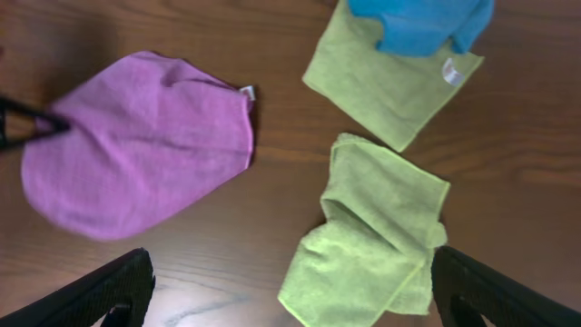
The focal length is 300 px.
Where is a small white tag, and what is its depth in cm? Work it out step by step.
Position in the image: (452, 76)
Endpoints: (444, 63), (459, 84)
Size in the image = √((459 - 444)² + (84 - 63)²) = 26 px
Physical size ≈ 3.5 cm
Depth = focal length × physical size / size in the image = 300 × 3.5 / 26 = 40.4 cm
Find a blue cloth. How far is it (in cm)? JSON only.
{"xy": [420, 22], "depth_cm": 37.5}
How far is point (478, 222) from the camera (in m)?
0.378
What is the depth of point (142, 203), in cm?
40.0
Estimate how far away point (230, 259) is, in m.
0.388
